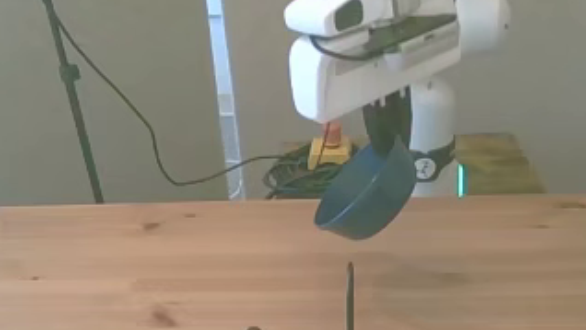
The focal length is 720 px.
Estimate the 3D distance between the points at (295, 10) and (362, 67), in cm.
8.2
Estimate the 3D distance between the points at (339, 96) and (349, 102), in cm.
1.4
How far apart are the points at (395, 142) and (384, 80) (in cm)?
7.4
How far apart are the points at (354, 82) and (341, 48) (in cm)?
3.7
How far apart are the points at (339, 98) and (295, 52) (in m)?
0.06
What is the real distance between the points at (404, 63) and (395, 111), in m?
0.05
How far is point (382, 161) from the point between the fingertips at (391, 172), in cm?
1.9
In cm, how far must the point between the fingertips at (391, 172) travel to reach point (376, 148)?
3.5
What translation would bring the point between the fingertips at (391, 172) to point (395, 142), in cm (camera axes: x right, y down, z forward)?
0.1, -2.8, -2.7
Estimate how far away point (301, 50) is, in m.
0.65
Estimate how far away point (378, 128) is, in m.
0.74
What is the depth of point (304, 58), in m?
0.65
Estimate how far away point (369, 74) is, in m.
0.69
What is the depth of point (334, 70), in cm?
66.4
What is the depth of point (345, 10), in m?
0.63
